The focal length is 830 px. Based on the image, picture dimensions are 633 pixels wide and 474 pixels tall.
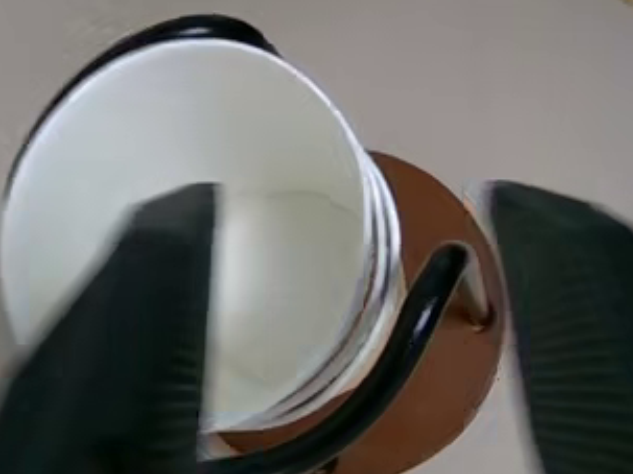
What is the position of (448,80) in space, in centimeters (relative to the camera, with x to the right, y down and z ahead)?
(4.4, -5.3, 27.6)

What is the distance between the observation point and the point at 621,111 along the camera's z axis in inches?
10.39

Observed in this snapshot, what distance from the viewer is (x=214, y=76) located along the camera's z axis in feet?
0.533

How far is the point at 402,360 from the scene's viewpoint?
6.01 inches

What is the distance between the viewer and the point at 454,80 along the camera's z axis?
27.5 cm

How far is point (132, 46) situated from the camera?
168mm

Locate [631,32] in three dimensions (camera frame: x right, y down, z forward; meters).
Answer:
(0.103, -0.067, 0.268)

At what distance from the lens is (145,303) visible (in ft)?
0.249

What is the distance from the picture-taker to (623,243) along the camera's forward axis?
8.3 cm

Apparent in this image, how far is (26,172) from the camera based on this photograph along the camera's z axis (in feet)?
0.530

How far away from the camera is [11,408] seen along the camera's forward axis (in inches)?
2.74

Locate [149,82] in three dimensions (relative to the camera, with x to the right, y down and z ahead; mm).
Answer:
(-34, -31, 163)
